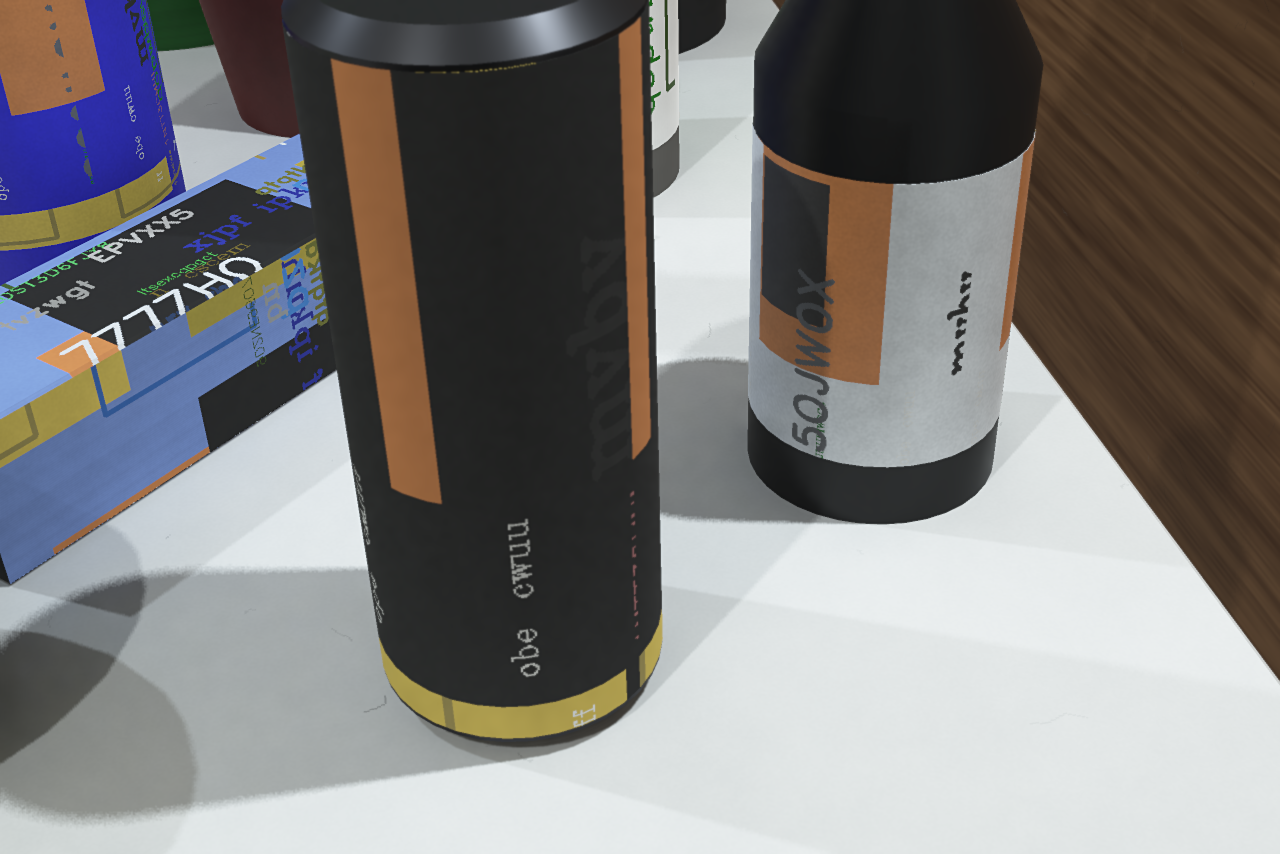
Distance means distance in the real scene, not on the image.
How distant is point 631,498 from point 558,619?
24 mm

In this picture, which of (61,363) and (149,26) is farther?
(149,26)

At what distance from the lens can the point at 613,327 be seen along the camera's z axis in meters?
0.25

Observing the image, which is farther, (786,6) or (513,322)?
(786,6)

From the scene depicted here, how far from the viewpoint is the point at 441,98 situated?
0.21 metres

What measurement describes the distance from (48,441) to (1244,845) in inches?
9.30

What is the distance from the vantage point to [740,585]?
323 mm

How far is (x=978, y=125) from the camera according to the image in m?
0.29

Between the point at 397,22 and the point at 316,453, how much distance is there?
0.17m

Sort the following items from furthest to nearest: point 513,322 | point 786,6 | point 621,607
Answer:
point 786,6 > point 621,607 > point 513,322

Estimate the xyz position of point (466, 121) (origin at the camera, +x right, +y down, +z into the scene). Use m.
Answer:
(-0.023, -0.041, 0.217)

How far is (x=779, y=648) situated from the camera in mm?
308

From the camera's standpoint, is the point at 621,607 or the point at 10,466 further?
the point at 10,466

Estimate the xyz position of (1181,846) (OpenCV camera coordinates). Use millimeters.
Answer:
(90, 69, 267)

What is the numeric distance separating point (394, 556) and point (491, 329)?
0.05 metres

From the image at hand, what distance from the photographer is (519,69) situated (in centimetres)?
21.4

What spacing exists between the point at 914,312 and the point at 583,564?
0.09 meters

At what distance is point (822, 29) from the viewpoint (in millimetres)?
290

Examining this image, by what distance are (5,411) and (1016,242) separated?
200 millimetres

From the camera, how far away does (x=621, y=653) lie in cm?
28.3

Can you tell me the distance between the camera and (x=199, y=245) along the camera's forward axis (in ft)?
1.21

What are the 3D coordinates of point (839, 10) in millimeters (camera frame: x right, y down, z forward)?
(36, -74, 288)

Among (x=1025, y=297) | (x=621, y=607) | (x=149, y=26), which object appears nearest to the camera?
(x=621, y=607)
